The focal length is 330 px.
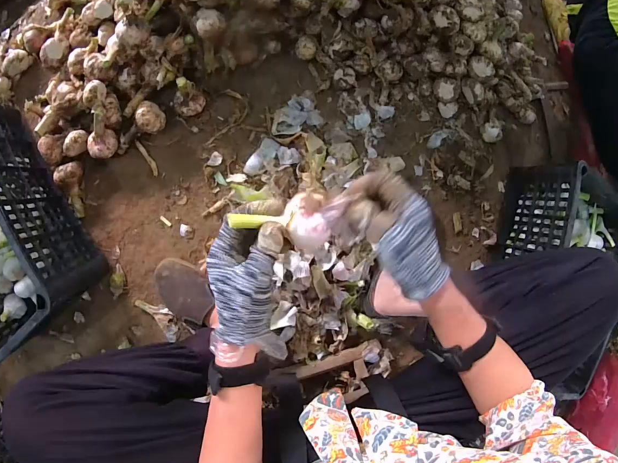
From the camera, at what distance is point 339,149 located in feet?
1.953

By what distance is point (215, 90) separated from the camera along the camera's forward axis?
0.560 m

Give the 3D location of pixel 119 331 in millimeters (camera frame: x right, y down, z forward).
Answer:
(-375, 196, 563)

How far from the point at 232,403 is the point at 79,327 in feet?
1.626

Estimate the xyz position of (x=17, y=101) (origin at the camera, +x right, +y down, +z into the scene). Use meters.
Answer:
(-0.645, -0.326, 0.495)

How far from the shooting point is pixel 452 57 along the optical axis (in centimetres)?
50.5

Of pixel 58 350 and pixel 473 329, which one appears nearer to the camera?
pixel 473 329

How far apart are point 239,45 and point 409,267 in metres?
0.467

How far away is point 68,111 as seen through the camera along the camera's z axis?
470 mm

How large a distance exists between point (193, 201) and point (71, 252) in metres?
0.244

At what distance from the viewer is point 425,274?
0.285m

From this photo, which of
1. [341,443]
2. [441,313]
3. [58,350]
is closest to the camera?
[341,443]

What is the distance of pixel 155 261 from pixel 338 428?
0.445 m

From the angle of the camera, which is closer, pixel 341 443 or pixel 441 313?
pixel 341 443

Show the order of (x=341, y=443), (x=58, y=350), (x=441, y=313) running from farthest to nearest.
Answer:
(x=58, y=350)
(x=441, y=313)
(x=341, y=443)

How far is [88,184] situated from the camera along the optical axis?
1.741ft

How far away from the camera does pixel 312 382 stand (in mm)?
656

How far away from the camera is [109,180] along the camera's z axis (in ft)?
1.778

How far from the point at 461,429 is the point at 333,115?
0.564 metres

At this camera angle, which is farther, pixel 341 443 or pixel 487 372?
pixel 487 372

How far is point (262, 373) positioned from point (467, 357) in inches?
8.52

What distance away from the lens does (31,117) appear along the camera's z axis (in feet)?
1.621

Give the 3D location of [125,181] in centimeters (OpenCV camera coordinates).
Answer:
(-33.6, -10.1, 54.6)
